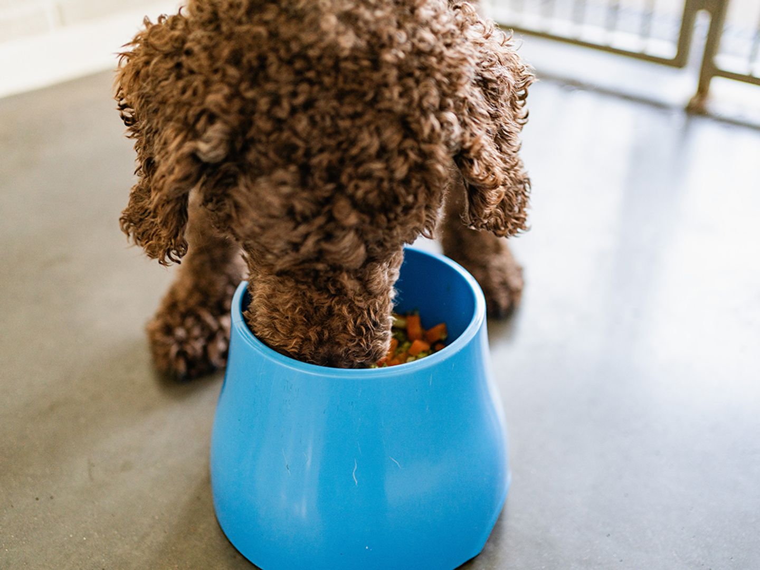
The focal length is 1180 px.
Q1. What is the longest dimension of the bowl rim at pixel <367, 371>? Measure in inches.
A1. 6.7 in

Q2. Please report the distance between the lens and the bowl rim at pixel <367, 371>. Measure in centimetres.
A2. 76.2 cm

